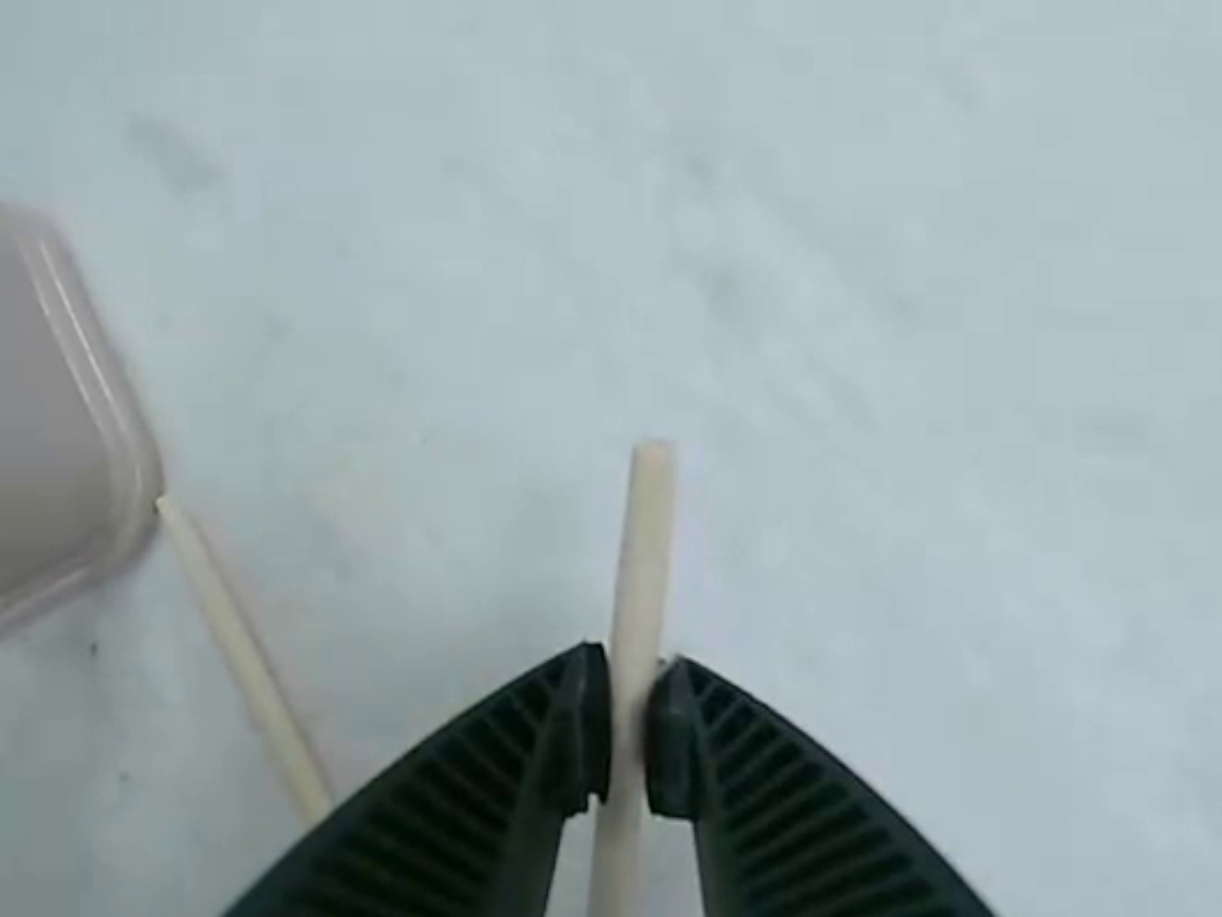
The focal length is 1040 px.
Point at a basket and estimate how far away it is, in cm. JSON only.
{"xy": [8, 443], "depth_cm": 16.5}
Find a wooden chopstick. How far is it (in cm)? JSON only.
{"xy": [646, 559], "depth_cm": 15.3}
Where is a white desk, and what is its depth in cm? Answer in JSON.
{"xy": [1038, 325], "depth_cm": 15.1}
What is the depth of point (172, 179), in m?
0.19
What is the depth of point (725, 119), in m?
0.16
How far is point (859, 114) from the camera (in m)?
0.16
